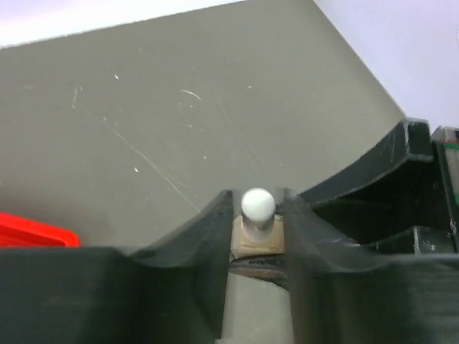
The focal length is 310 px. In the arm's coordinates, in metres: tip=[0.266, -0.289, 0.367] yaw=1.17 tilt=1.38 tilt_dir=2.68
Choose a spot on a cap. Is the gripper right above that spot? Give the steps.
Cap: at (258, 204)
Where the gripper would land: (191, 280)
Offset right in the image: about -0.002 m
Offset up in the image: about -0.008 m (measured parallel to the ground, though from here the point appears above the landing spot)
Image right, in the arm's axes = (cos(yaw), sin(yaw)) = (cos(1.17), sin(1.17)) = (0.390, 0.921)
Image up, in the arm's axes = (-sin(yaw), cos(yaw)) = (-0.921, 0.390)
Move = offset right * image right + offset up * image up = -0.002 * (0.390, 0.921) + (-0.008) * (-0.921, 0.390) = (0.007, -0.005) m
Goal = tip + move = (0.266, -0.289) + (0.007, -0.005) = (0.273, -0.294) m
Distance to move = sqrt(0.007^2 + (-0.005)^2) = 0.009 m
Lined up (within 0.02 m)? 0.009 < 0.02, so yes
